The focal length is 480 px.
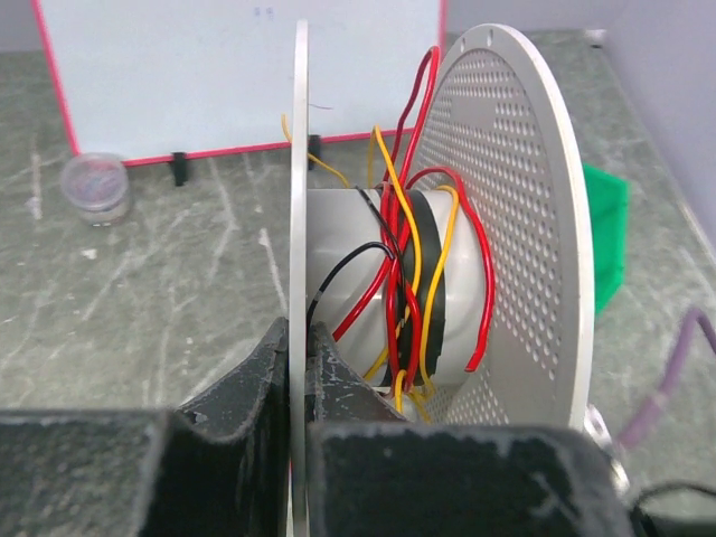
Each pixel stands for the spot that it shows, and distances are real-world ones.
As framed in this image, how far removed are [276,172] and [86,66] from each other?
220 millimetres

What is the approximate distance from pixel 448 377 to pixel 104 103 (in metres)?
0.454

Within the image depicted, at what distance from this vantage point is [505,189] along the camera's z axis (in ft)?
0.489

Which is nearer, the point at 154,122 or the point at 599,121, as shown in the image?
the point at 154,122

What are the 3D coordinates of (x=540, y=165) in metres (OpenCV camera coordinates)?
(0.048, -0.027, 0.130)

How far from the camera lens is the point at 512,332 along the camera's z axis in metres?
0.140

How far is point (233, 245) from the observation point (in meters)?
0.517

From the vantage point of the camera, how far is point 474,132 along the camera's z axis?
17.1cm

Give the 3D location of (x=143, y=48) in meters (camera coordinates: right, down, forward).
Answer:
(-0.210, -0.215, 0.457)

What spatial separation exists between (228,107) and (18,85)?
0.813 ft

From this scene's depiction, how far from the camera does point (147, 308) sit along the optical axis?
0.468m

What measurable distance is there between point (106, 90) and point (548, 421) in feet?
1.629

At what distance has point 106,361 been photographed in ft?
1.441

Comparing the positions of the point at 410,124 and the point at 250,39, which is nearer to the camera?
the point at 250,39

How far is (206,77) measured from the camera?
0.490 metres

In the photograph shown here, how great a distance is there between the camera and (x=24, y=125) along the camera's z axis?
0.502m

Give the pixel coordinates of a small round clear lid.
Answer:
(95, 186)
